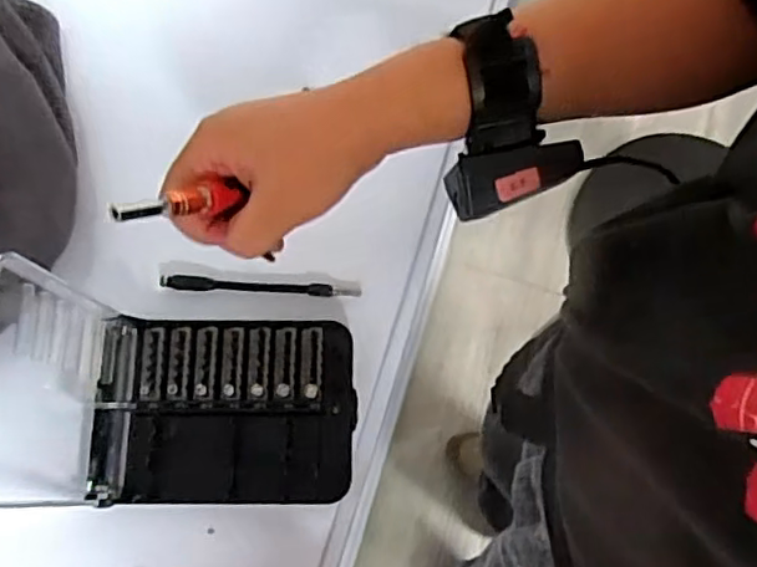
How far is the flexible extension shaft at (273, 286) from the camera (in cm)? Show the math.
Edge pixels: (159, 280), (361, 291)
True size ~ 13.0 cm
Size in the image = sqrt((361 - 159)**2 + (291 - 280)**2) = 202 px
Focal length ~ 760 px
Distance from the camera = focal length * true size / size in the image = 760 * 13.0 / 202 = 48.9 cm
